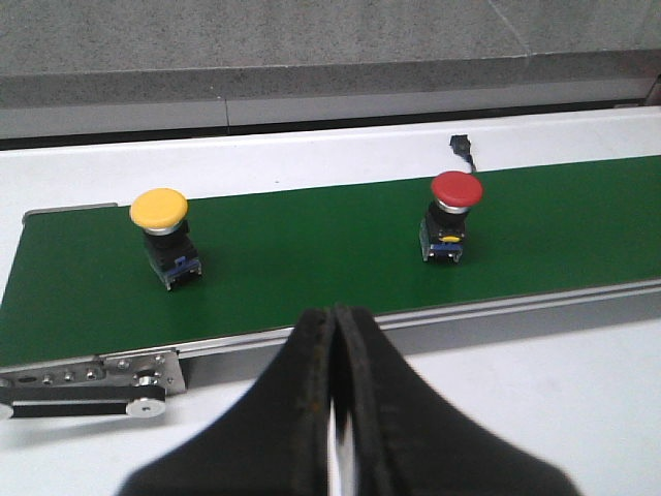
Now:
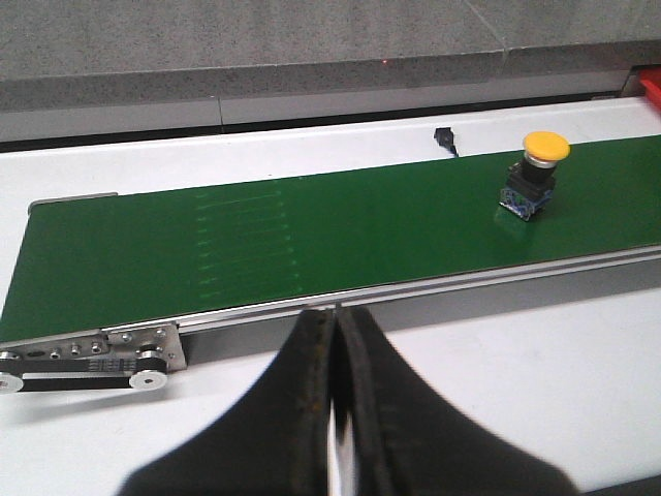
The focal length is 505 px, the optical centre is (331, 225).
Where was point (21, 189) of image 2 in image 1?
[15, 190]
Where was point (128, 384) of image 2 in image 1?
[124, 411]
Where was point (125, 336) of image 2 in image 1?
[122, 362]
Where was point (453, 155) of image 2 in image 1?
[469, 166]
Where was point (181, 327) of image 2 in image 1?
[181, 352]
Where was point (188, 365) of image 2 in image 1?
[188, 388]
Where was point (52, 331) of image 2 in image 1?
[44, 356]
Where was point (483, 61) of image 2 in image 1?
[504, 66]
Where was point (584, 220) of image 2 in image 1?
[609, 247]
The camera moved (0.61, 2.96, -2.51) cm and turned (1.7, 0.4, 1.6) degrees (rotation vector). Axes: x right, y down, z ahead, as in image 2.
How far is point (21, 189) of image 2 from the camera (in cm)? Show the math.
In image 1: (15, 190)
Lens distortion: small
With the camera's turn undone = (15, 190) rotated by (-1.7, -0.4, -1.6) degrees = (10, 214)
Disparity in y = 214 - 189 = 25 px
Pixels from centre = 214 - 225 = -11 px
Depth = (focal length * move down - pixels from centre * move ahead) / disparity = (505 * 2.96 - (-11) * (-2.51)) / 25 = (1494.8 - 27.61) / 25 = 1467.19 / 25 = 58.7 cm
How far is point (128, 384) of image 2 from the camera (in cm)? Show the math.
In image 1: (124, 411)
Lens distortion: small
With the camera's turn undone = (124, 411) rotated by (-1.7, -0.4, -1.6) degrees = (123, 435)
Disparity in y = 435 - 384 = 51 px
Pixels from centre = 435 - 225 = 210 px
Depth = (focal length * move down - pixels from centre * move ahead) / disparity = (505 * 2.96 - 210 * (-2.51)) / 51 = (1494.8 - (-527.1)) / 51 = 2021.9 / 51 = 39.6 cm
